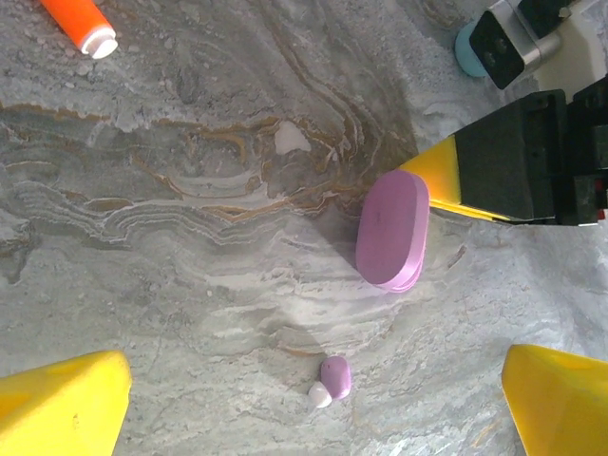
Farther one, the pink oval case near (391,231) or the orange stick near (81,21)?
the pink oval case

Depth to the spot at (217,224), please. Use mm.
176 mm

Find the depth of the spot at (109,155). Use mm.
154 mm

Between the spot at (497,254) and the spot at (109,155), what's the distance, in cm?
27.2 cm

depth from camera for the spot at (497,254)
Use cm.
29.0 cm

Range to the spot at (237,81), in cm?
18.5 cm

